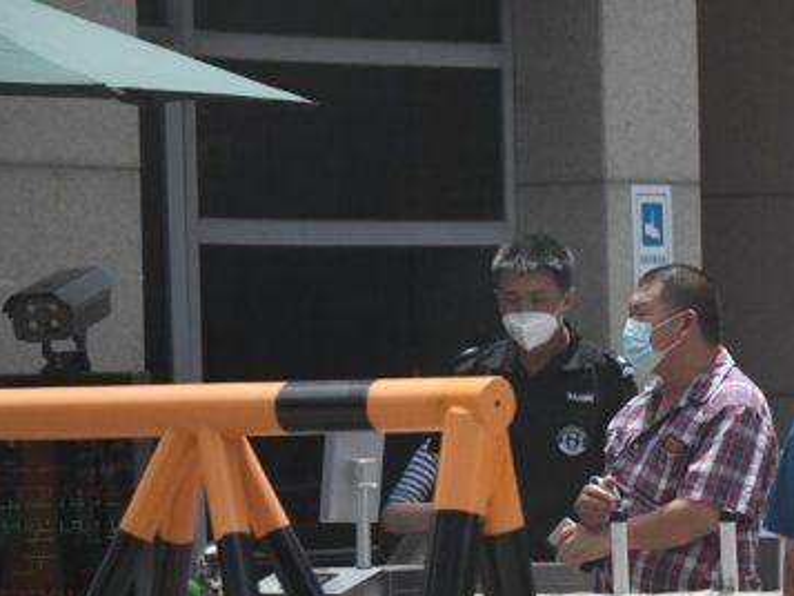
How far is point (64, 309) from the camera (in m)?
17.141
